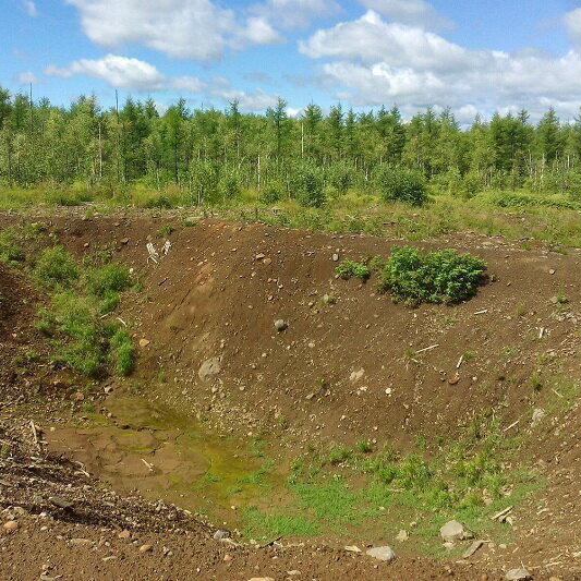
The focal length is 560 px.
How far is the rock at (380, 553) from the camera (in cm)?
654.7
